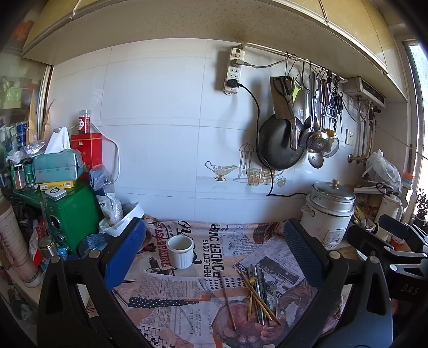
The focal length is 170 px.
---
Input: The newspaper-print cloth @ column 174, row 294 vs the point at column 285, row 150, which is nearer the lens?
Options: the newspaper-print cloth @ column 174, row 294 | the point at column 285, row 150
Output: the newspaper-print cloth @ column 174, row 294
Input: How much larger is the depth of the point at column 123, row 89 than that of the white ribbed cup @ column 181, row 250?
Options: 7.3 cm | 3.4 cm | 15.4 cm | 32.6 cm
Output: 7.3 cm
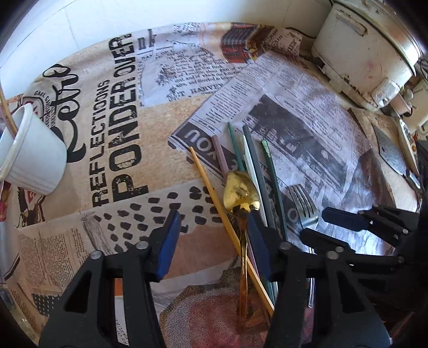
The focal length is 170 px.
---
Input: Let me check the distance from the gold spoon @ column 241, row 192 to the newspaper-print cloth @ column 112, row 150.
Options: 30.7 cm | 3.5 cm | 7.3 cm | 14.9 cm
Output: 14.9 cm
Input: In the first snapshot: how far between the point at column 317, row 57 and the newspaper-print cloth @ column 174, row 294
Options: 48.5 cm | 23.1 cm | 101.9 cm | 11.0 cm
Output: 101.9 cm
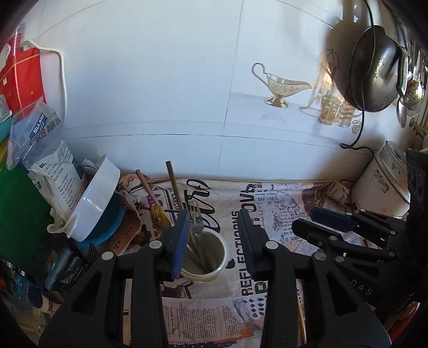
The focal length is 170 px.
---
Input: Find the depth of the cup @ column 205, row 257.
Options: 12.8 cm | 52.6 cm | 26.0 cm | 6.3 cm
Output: 26.0 cm
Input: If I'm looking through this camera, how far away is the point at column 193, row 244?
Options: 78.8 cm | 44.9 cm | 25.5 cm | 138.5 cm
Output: 25.5 cm
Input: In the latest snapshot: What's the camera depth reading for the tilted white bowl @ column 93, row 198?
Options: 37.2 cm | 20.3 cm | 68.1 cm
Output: 20.3 cm
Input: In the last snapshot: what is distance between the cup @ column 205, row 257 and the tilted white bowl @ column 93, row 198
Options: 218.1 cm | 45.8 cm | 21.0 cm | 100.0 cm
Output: 21.0 cm
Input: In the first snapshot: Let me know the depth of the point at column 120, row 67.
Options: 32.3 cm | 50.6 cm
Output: 50.6 cm
